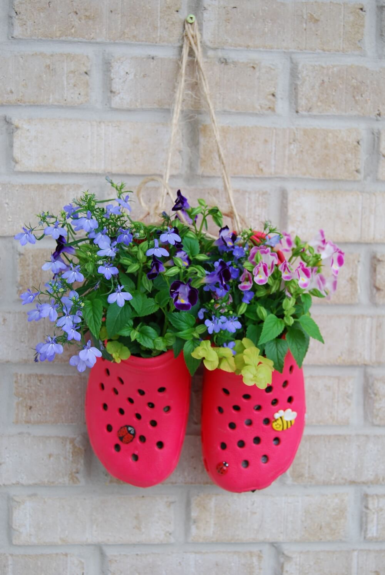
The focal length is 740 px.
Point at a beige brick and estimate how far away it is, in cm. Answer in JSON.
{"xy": [91, 146], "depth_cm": 87.6}
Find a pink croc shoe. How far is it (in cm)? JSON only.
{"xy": [251, 427], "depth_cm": 79.9}
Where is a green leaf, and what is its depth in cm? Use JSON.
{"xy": [297, 344], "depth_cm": 77.1}
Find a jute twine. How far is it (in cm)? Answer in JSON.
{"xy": [202, 78], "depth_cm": 85.3}
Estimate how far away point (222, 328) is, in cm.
75.0
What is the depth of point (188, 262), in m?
0.761
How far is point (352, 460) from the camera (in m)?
0.916
